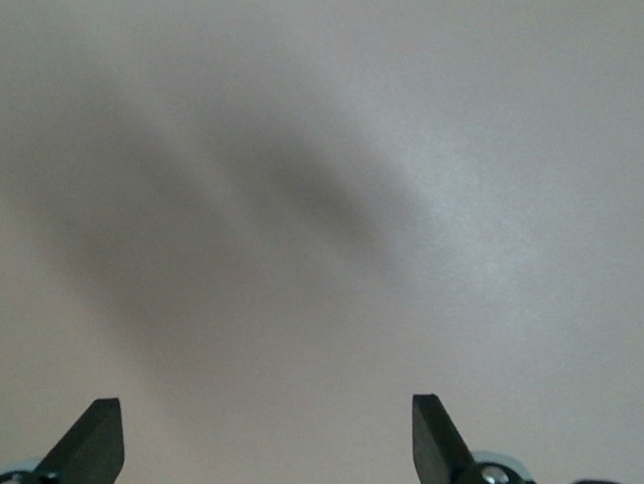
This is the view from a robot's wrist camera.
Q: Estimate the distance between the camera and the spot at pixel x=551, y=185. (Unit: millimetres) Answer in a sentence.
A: Its depth is about 382 millimetres.
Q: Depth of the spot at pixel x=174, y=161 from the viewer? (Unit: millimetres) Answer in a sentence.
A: I'd estimate 411 millimetres.
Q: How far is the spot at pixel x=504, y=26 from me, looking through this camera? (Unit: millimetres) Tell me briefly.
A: Roughly 371 millimetres.
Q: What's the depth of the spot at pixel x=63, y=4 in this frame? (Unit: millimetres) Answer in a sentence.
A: The spot at pixel x=63, y=4 sits about 405 millimetres away.
